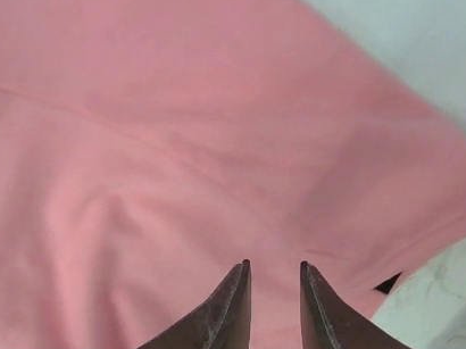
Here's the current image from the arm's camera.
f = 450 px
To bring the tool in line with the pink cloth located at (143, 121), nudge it left.
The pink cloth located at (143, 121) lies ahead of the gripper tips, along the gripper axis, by 7 cm.
